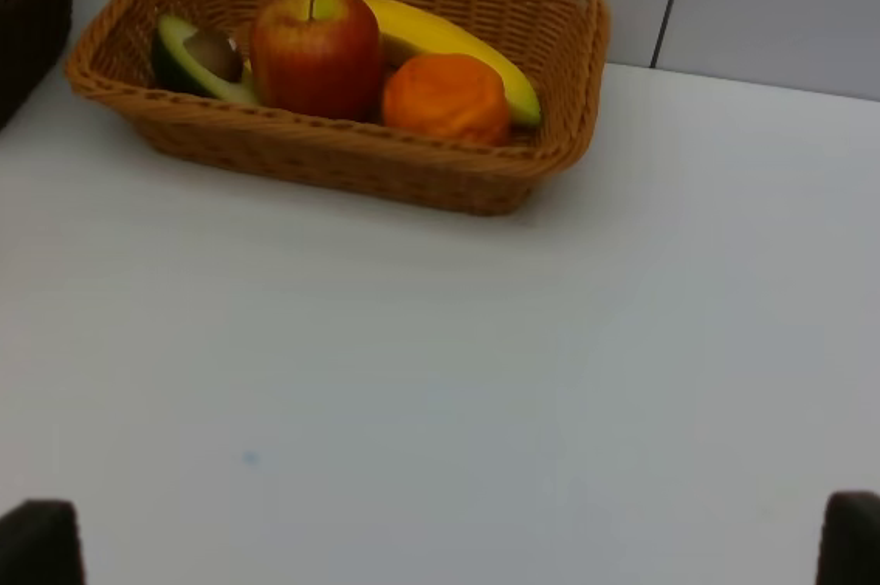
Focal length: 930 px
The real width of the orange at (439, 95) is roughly 0.071 metres.
